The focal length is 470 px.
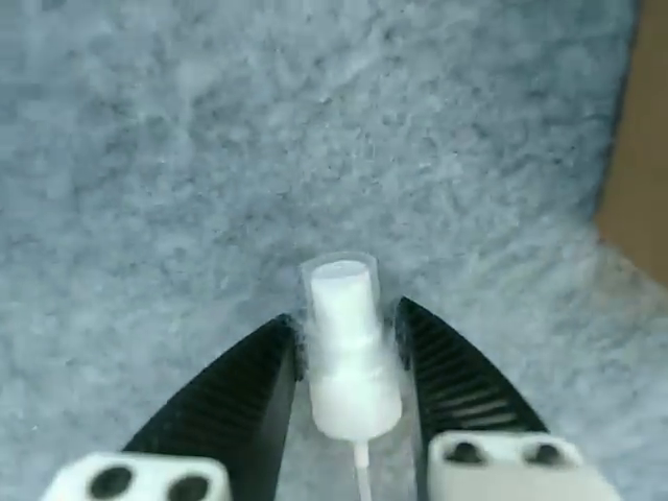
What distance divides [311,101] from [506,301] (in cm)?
7.2

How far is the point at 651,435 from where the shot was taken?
14.2cm

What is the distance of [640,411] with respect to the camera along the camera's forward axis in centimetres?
13.9

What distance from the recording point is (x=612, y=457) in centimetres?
14.6

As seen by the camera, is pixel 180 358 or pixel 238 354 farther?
pixel 180 358

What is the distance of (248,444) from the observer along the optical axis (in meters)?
0.085

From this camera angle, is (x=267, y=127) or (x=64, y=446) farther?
(x=64, y=446)

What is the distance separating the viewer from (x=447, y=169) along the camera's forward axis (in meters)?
0.112

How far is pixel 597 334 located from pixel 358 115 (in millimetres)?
88

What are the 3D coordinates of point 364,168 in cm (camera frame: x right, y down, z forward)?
(0.8, -1.9, 11.2)

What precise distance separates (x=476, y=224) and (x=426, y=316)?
0.085ft

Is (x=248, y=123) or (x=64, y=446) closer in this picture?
(x=248, y=123)

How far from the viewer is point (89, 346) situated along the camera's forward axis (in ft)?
0.439

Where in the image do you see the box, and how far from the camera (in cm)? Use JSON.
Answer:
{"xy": [644, 137], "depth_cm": 9.1}

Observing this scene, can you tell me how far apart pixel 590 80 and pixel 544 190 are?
0.025m

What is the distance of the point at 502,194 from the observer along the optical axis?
0.114 meters

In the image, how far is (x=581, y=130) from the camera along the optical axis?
108 millimetres

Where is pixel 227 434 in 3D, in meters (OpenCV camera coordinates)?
(-0.019, 0.034, 0.087)
